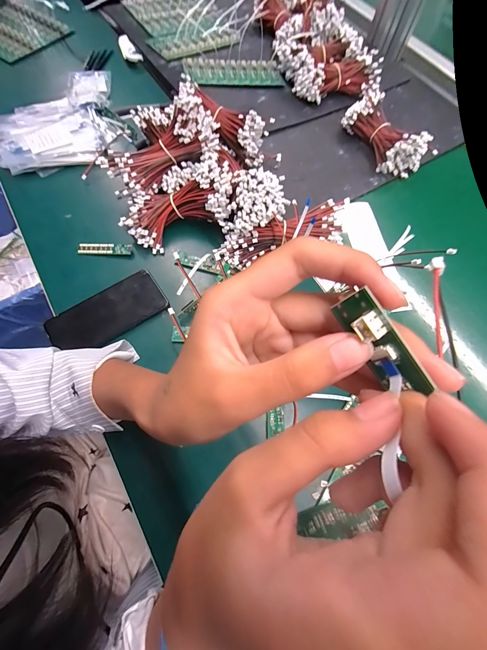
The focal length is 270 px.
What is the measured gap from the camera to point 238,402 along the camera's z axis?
0.333 feet

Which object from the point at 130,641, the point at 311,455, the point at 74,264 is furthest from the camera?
the point at 74,264

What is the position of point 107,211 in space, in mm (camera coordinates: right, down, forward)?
(-215, -179, 435)

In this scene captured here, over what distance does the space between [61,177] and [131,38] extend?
0.376m

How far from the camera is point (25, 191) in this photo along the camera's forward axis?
451 millimetres

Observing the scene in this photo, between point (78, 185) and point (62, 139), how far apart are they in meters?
0.081

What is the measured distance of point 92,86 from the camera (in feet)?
1.675

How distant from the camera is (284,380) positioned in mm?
96

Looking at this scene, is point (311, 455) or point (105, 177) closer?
point (311, 455)

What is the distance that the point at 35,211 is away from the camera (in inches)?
17.33

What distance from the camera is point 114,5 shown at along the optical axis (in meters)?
0.603

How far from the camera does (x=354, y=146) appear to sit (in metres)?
0.516

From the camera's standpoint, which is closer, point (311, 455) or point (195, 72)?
point (311, 455)

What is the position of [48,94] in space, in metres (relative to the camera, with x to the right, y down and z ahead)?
(-0.370, -0.438, 0.522)

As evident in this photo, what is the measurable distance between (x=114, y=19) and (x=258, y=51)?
32.8 centimetres

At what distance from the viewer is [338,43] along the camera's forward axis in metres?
0.531

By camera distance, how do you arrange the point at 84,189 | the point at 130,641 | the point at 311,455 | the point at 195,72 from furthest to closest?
the point at 195,72 → the point at 84,189 → the point at 130,641 → the point at 311,455

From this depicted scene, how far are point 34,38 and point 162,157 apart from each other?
0.492m

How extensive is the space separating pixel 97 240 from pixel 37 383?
0.836 feet

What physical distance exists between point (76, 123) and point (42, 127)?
57 millimetres

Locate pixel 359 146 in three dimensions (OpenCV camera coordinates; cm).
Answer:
(21.8, -33.5, 51.5)

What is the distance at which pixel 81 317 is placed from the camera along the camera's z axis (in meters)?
0.373
